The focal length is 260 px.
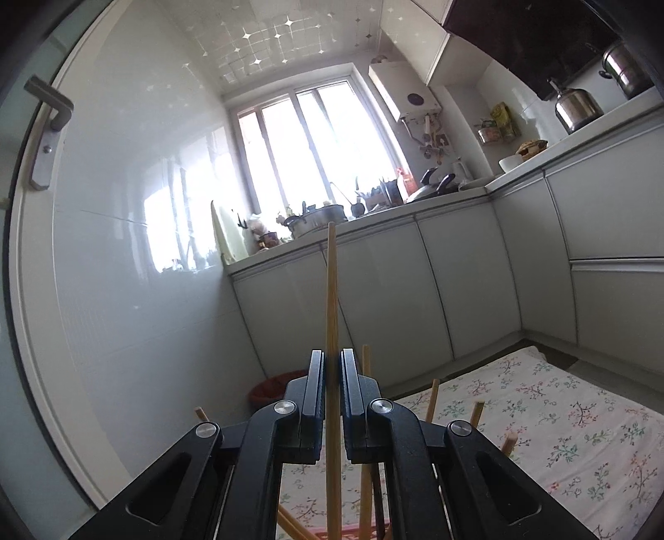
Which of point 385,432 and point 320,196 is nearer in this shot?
point 385,432

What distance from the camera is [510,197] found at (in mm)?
807

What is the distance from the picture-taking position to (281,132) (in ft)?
5.382

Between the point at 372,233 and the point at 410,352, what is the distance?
50.2cm

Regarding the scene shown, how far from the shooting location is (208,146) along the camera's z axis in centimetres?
109.0

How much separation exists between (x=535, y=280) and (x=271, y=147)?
1848mm

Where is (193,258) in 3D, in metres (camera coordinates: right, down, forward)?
(-0.463, -0.109, 0.750)

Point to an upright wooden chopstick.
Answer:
[331,299]

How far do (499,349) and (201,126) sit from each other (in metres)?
1.873

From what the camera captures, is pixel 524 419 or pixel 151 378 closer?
pixel 524 419

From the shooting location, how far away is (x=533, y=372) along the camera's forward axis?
1.131 feet

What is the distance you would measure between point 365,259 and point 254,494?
3.172ft

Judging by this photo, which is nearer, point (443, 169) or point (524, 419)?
point (524, 419)

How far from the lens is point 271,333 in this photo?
3.323ft

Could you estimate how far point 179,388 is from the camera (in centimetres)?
49.8

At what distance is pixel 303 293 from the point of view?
0.996 m

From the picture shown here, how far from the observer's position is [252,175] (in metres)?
1.656

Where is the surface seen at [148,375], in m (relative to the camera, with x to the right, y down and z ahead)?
(-0.388, 0.174, 0.412)
